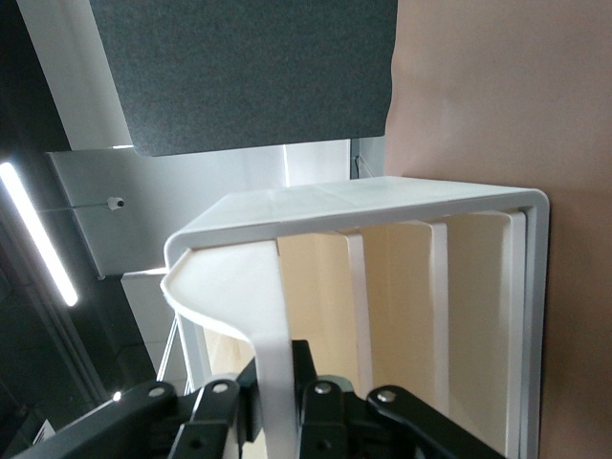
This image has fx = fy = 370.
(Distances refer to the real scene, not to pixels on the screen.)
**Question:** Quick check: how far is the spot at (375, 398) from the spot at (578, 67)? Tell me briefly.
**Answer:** Best guess: 26.4 cm.

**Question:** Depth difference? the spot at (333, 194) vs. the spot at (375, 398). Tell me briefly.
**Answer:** Around 29.5 cm deeper.

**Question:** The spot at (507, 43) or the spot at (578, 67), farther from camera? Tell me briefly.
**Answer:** Farther: the spot at (507, 43)

